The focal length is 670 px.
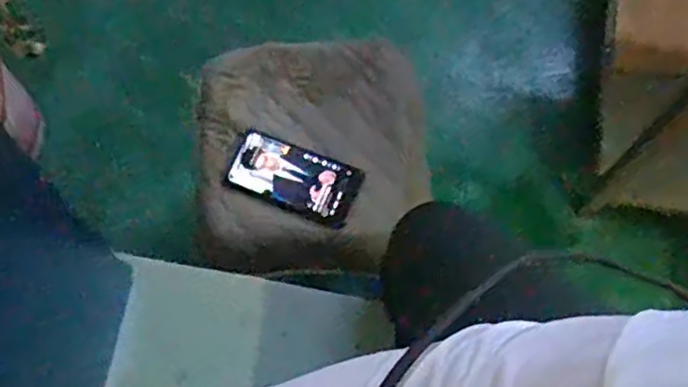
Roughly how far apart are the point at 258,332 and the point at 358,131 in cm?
30.9

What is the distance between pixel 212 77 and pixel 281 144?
0.427 feet

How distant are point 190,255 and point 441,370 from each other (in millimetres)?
610

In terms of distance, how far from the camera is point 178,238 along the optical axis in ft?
2.684

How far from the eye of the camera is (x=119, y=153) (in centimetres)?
82.6

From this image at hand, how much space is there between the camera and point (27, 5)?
2.522ft

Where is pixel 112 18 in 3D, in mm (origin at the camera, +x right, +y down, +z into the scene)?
(-289, -218, 836)

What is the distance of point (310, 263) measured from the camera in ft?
2.706

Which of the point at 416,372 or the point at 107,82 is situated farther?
the point at 107,82

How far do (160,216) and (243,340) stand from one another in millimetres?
217

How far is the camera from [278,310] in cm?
71.4

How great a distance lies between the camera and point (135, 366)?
680mm

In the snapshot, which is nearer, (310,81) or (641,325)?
(641,325)

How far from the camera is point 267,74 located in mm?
898

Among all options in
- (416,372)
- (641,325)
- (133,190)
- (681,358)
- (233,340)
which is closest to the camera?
(681,358)

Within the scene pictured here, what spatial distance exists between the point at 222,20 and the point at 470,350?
2.404 feet

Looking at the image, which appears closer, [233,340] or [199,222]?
[233,340]

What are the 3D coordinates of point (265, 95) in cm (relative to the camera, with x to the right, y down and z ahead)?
(-10.4, -13.0, 88.9)

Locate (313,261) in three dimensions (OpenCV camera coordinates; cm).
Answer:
(-3.7, 8.4, 82.5)

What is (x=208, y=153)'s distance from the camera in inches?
33.52

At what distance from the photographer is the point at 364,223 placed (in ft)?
2.735

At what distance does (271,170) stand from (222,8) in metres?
0.229

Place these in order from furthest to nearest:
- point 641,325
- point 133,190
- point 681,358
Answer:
point 133,190
point 641,325
point 681,358
